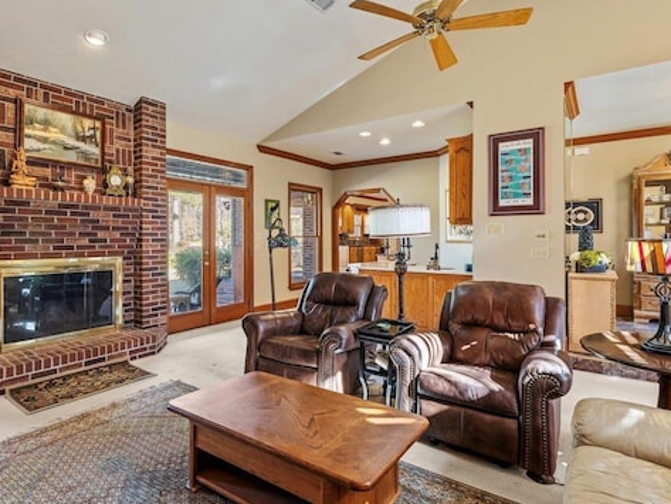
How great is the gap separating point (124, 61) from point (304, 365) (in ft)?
11.2

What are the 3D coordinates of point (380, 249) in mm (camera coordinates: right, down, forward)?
(1177, -78, 10382)

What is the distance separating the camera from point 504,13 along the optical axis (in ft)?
8.02

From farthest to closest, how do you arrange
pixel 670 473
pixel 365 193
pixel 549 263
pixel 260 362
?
pixel 365 193, pixel 549 263, pixel 260 362, pixel 670 473

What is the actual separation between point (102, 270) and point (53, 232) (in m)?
0.62

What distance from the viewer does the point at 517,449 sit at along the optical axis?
7.06 ft

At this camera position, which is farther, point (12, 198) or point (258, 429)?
point (12, 198)

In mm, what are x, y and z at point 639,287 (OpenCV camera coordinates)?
(4147, 482, 5524)

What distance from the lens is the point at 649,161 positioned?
220 inches

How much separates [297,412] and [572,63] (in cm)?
396

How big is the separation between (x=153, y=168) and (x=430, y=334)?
3663 mm

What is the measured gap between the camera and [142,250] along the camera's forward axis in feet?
14.7

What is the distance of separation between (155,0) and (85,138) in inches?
66.5

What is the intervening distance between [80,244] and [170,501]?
3143 millimetres

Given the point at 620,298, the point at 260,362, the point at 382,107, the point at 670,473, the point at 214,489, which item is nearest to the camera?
the point at 670,473

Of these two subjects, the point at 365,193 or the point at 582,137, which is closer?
the point at 582,137

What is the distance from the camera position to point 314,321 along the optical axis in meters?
3.48

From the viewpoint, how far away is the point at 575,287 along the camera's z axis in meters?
3.97

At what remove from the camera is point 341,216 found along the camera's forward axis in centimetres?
806

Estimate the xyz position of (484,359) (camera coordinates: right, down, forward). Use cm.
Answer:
(98, 71, 265)

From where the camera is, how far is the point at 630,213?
571 cm

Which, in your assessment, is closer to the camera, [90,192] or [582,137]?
[90,192]

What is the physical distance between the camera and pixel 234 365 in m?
3.92
